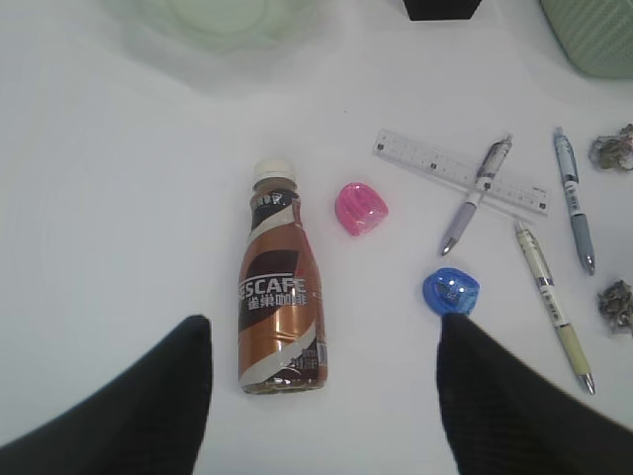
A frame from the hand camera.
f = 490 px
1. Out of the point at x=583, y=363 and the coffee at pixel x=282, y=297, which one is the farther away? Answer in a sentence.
My answer is the point at x=583, y=363.
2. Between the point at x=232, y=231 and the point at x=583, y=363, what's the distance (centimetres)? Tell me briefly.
About 29.2 cm apart.
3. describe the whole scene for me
It's a view of a white tabletop with several small items spread out on it, and the blurred gripper fingers show at the bottom. A brown bottle is left of centre, with a pink item and a blue item to its right, and three pens and a clear ruler further right. Along the top edge are a pale green item, a black object and a green textured one, and two crumpled grey-brown bits sit at the right edge.
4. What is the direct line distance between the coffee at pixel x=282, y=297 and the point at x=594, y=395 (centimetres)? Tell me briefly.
About 26.9 cm apart.
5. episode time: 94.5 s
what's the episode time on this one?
The episode time is 94.5 s.
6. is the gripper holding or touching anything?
Nothing that I can see
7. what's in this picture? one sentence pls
A brown Nescafe bottle lies on a white surface with pens, a clear ruler and small pink and blue objects, with two dark blurry gripper fingers at the bottom.
